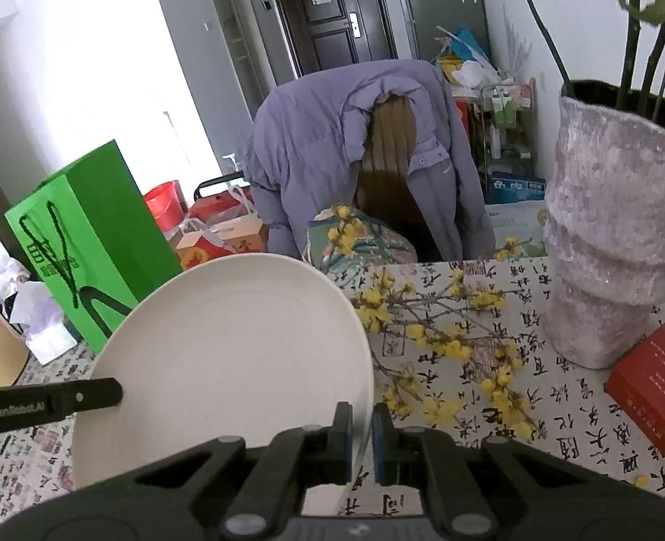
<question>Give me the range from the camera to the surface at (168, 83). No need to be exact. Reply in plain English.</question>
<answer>From where the picture was taken, the surface at (168, 83) is about 243 centimeters away.</answer>
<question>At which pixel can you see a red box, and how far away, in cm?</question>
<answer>(654, 387), 24 centimeters</answer>
